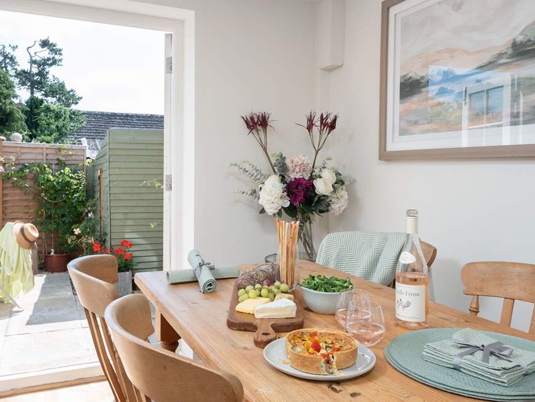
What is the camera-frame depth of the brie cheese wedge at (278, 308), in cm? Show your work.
Opposite edges: (254, 309), (297, 308)
Real size across the view: about 10.8 cm
Size in the image = sqrt((297 - 254)^2 + (309 - 308)^2) = 43 px
Focal length: about 510 px
Distance = focal length * real size / size in the image = 510 * 10.8 / 43 = 128.1 cm
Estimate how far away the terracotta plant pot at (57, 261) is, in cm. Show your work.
Opposite edges: (44, 259), (70, 259)
Real size across the view: about 14.5 cm
Size in the image = 70 - 44 = 26 px
Distance = focal length * real size / size in the image = 510 * 14.5 / 26 = 284.4 cm
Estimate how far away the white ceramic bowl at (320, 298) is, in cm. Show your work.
Opposite edges: (299, 289), (340, 296)
Real size across the view: about 11.4 cm
Size in the image = sqrt((340 - 299)^2 + (296 - 289)^2) = 42 px
Distance = focal length * real size / size in the image = 510 * 11.4 / 42 = 138.4 cm
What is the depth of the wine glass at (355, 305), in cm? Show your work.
Opposite edges: (345, 291), (345, 327)
Real size across the view: about 8.6 cm
Size in the image = 327 - 291 = 36 px
Distance = focal length * real size / size in the image = 510 * 8.6 / 36 = 121.8 cm
